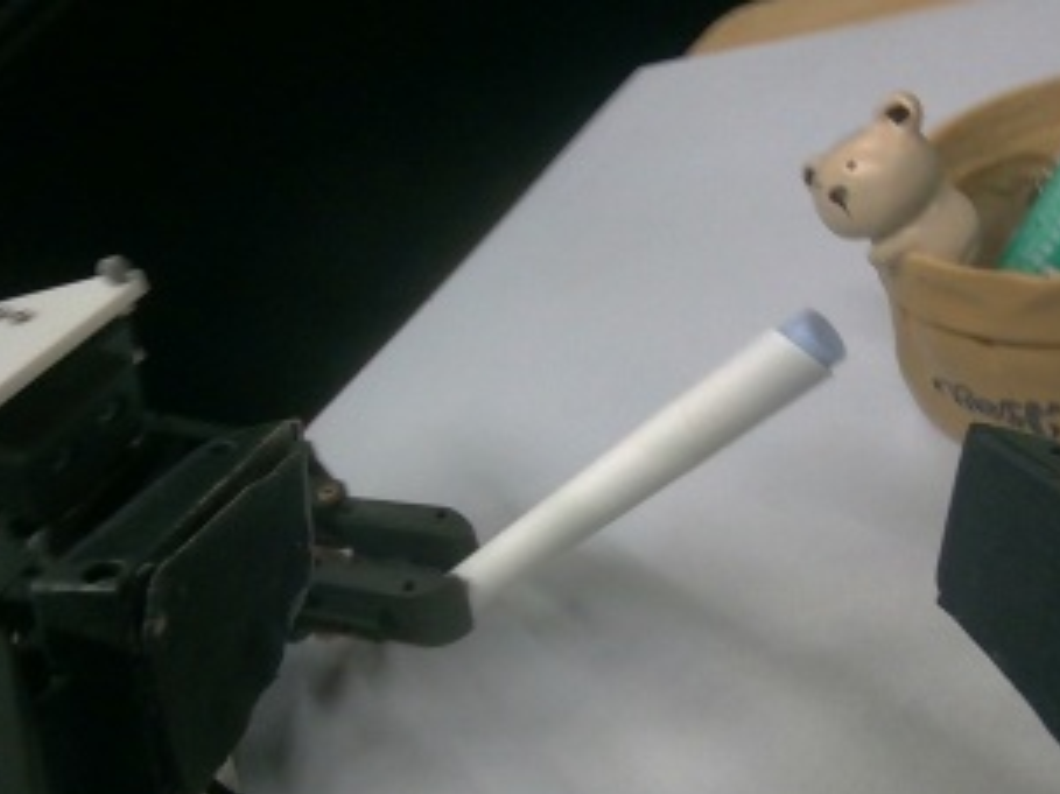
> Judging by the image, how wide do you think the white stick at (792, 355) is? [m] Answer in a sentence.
The breadth of the white stick at (792, 355) is about 0.011 m.
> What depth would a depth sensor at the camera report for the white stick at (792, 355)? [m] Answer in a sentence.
From the lens, the white stick at (792, 355) is about 0.122 m away.
